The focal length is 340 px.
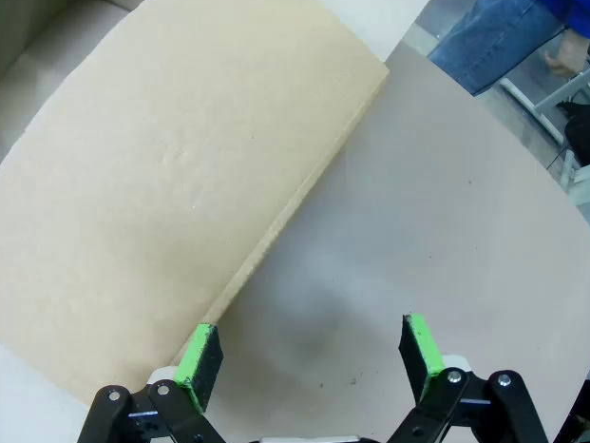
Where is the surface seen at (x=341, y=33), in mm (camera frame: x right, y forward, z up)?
(25, 166, 101)

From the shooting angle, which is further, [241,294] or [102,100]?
[241,294]

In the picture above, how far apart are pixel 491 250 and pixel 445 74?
185mm

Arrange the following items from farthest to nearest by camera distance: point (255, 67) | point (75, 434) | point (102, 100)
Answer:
point (75, 434) > point (255, 67) > point (102, 100)

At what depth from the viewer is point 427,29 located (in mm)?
1309

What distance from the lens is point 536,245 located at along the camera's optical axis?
0.294 meters

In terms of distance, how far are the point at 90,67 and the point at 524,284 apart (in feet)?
1.244

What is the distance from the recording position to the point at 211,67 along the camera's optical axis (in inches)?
5.54

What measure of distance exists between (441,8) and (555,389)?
170.5cm

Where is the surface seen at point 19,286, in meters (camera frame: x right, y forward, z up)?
(-0.118, 0.111, -0.027)

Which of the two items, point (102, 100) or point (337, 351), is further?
point (337, 351)

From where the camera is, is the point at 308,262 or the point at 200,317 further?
the point at 308,262

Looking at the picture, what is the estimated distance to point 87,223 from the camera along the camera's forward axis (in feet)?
0.406

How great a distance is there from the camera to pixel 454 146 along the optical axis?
298 millimetres

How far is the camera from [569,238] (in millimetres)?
303

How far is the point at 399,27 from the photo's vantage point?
0.185 meters

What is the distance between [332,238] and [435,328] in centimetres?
11.8

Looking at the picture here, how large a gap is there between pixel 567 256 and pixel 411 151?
22.6 centimetres

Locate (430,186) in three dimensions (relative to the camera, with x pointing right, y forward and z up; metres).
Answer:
(0.120, 0.287, 0.031)

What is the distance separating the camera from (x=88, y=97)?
0.121 m

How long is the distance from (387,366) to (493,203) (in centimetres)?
18.3

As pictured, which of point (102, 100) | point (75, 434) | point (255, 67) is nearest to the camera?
point (102, 100)

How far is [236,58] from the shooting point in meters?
0.145
